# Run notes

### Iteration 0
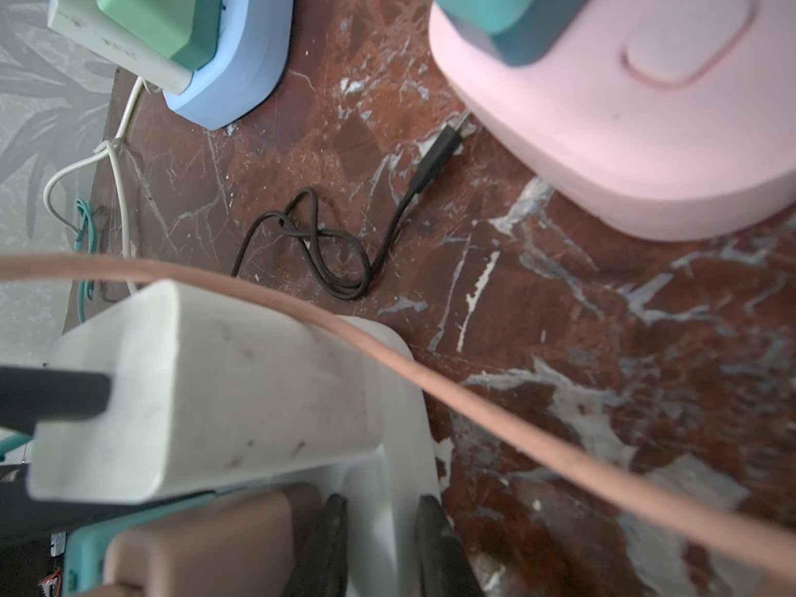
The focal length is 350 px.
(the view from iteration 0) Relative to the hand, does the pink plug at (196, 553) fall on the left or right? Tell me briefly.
That's left.


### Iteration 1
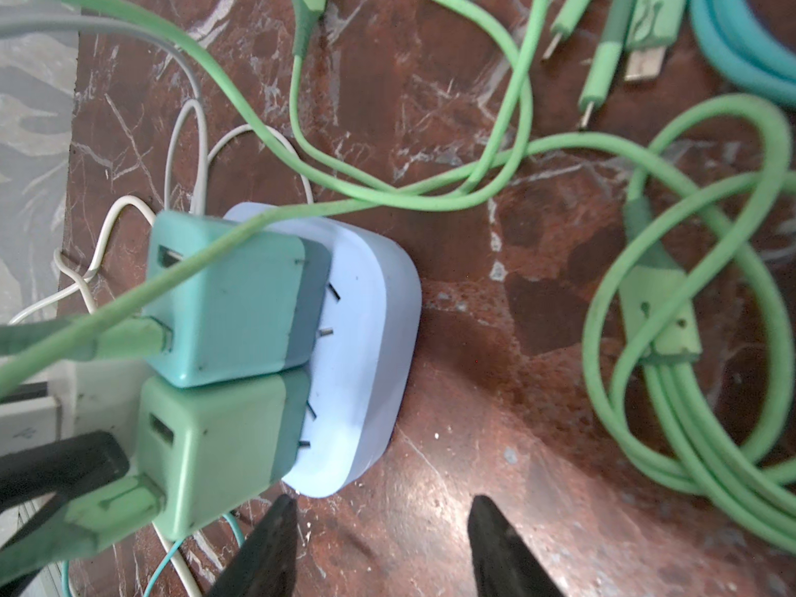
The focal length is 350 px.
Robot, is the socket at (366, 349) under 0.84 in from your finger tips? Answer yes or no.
no

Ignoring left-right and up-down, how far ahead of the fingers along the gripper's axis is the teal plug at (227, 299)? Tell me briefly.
Looks like 0.9 in.

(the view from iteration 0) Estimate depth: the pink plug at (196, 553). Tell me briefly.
2.9 in from the camera.

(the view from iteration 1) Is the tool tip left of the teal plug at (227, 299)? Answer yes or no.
no

